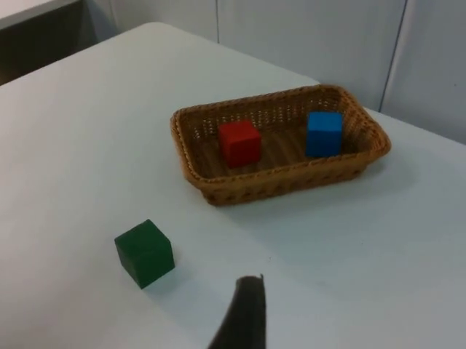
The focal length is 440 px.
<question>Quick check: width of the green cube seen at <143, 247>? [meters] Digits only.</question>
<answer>0.064</answer>
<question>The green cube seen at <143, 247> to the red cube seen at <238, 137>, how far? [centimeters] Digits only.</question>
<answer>22.1</answer>
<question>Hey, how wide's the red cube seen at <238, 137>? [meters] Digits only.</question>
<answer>0.064</answer>
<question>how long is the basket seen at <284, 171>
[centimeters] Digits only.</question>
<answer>29.2</answer>
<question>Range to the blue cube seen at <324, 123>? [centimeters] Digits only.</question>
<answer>65.9</answer>
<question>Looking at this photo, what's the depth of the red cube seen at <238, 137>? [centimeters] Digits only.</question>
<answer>63.9</answer>
